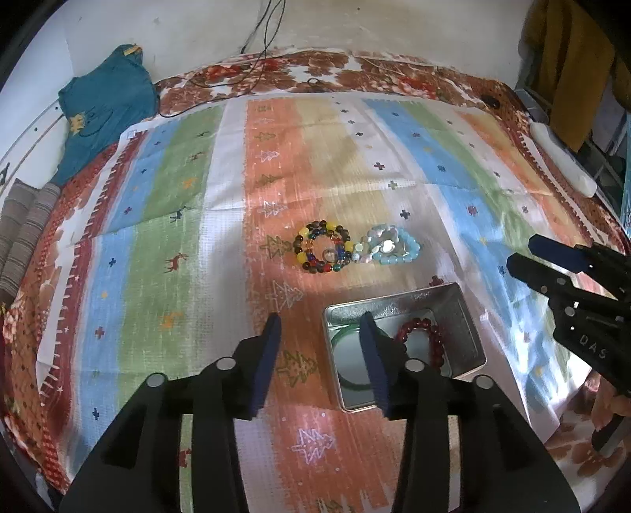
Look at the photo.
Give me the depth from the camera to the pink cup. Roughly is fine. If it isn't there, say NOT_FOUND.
NOT_FOUND
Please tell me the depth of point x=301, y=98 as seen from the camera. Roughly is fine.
Roughly 551 mm from the viewpoint.
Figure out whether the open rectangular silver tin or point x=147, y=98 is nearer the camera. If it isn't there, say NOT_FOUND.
Closer: the open rectangular silver tin
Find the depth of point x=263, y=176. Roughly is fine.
About 375 mm from the camera.
